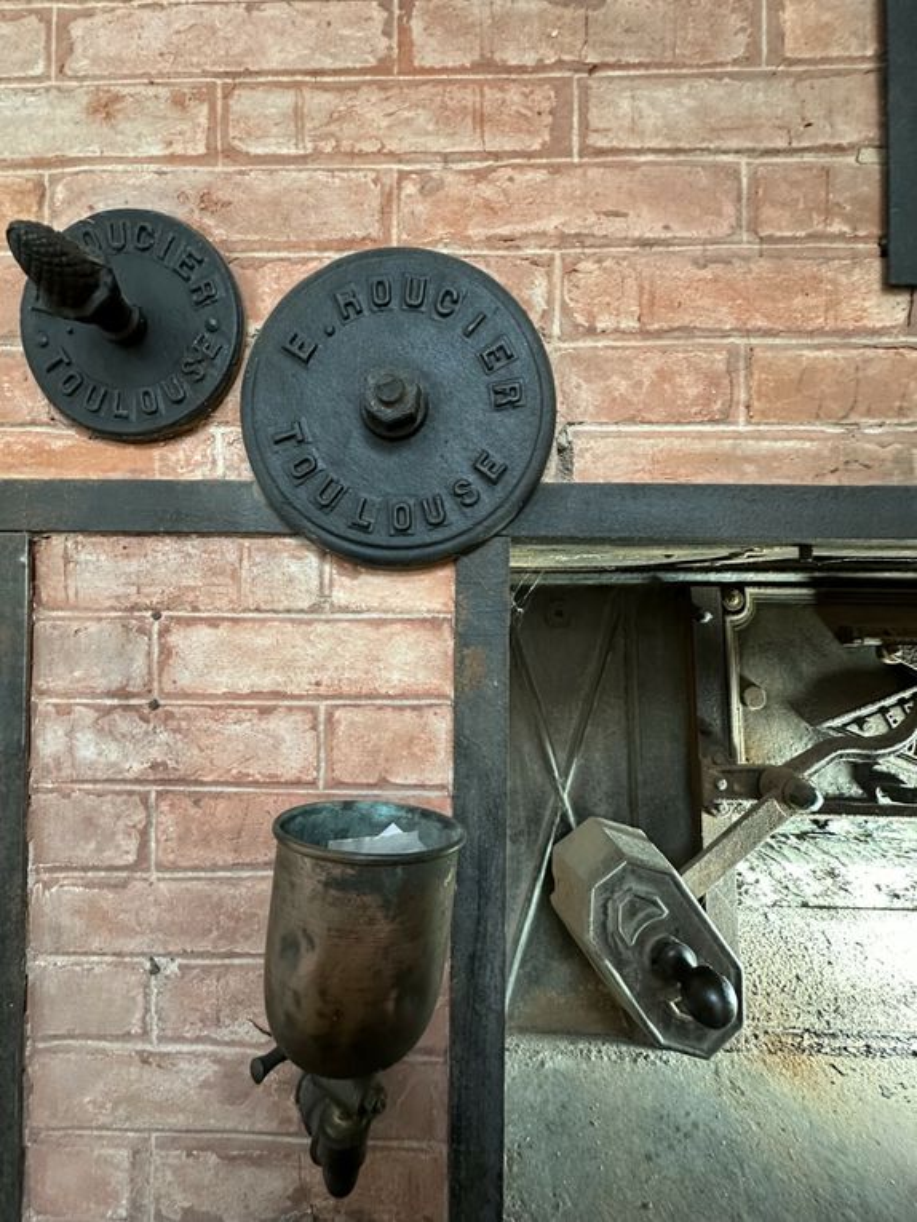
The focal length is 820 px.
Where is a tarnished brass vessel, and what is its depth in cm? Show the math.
Location: (353, 959)
Opposite edges: (328, 1186), (376, 802)
Span in the image = sqrt((376 - 328)^2 + (1186 - 802)^2) = 387 px
Actual span ≈ 20.9 cm
Distance from the camera = focal length * actual span / span in the image = 820 * 20.9 / 387 = 44.3 cm
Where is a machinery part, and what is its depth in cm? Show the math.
Location: (398, 406)
Opposite edges: (379, 563), (417, 249)
Span in the image = sqrt((417 - 379)^2 + (563 - 249)^2) = 316 px
Actual span ≈ 20.9 cm
Distance from the camera = focal length * actual span / span in the image = 820 * 20.9 / 316 = 54.2 cm
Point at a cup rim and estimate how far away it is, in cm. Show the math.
Location: (369, 856)
Opposite edges: (273, 833), (467, 837)
Span in the image = sqrt((467 - 273)^2 + (837 - 833)^2) = 194 px
Actual span ≈ 10.5 cm
Distance from the camera = focal length * actual span / span in the image = 820 * 10.5 / 194 = 44.4 cm
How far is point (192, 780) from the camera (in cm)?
56.0
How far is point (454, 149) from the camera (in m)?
0.552
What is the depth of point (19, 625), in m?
0.556
